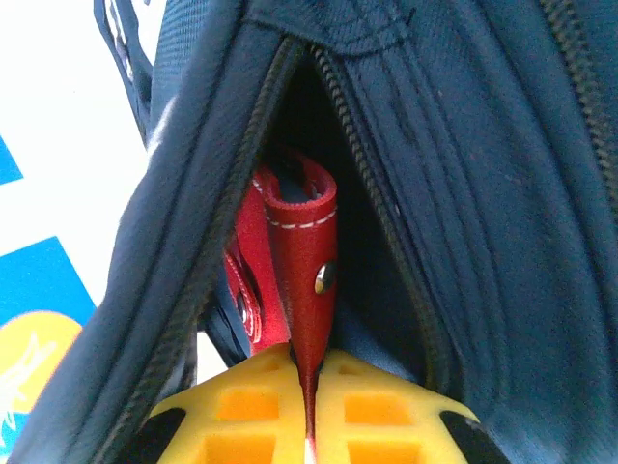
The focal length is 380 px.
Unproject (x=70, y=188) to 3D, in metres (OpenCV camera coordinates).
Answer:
(-0.436, -0.079, 0.696)

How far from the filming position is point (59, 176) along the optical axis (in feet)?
2.263

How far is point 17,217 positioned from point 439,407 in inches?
30.80

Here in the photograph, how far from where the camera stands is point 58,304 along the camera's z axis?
0.650 metres

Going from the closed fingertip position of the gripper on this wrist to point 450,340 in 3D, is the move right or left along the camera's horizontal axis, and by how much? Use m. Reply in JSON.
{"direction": "right", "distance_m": 0.026}

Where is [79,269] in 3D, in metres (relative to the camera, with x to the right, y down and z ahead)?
(-0.408, 0.070, 0.678)

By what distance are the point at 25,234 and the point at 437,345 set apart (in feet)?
2.519

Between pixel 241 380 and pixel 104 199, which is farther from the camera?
pixel 104 199

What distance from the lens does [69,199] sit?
27.18 inches

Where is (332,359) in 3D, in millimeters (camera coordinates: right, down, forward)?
(6, 28, 84)

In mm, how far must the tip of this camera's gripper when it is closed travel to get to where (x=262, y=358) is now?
16

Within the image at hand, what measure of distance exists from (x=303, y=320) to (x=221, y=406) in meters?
0.021

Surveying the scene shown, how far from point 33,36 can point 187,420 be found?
2.224 ft

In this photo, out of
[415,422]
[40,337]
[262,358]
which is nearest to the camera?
[415,422]

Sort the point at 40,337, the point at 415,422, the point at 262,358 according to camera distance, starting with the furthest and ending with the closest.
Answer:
the point at 40,337 → the point at 262,358 → the point at 415,422

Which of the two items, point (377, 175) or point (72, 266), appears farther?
point (72, 266)

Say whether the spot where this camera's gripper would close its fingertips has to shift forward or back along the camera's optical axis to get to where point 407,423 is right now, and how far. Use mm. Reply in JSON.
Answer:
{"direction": "back", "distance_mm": 33}

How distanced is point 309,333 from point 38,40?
68.4 centimetres

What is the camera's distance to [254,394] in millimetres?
71

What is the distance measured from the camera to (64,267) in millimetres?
666

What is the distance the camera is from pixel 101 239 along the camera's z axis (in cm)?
70.5

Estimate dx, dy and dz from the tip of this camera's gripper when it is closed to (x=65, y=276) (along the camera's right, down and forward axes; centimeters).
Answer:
(-42.8, 4.8, 57.0)

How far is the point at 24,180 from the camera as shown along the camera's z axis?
66.2 cm

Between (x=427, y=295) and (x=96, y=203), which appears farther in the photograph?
(x=96, y=203)

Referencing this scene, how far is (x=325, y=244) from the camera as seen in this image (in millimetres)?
70

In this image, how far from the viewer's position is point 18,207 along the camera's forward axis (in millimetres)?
650

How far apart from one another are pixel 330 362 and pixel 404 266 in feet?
0.094
